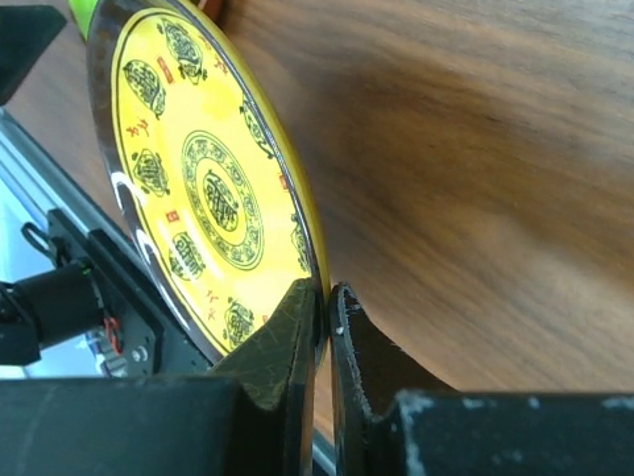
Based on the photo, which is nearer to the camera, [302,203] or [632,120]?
[302,203]

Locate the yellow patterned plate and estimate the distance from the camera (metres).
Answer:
(206, 187), 0.198 metres

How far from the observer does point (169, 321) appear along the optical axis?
39.8 centimetres

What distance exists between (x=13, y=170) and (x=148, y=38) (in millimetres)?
493

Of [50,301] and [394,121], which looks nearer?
[394,121]

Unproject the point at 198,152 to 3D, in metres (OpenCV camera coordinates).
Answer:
(-0.044, -0.032, 0.191)

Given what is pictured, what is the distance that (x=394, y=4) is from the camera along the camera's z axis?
0.642ft

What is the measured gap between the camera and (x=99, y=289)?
45.5 centimetres

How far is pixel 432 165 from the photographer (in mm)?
204

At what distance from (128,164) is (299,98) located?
8.4 cm

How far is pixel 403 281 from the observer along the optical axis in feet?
0.76

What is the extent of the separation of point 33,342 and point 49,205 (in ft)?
0.57

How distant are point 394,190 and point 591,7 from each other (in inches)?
3.88

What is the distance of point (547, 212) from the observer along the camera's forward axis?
0.18 metres

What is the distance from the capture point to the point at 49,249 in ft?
1.65

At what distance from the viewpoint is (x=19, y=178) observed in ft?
1.88

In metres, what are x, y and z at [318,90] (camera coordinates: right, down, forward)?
(0.001, -0.067, 0.235)

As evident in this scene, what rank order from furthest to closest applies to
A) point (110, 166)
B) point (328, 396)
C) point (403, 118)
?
point (328, 396) > point (110, 166) > point (403, 118)
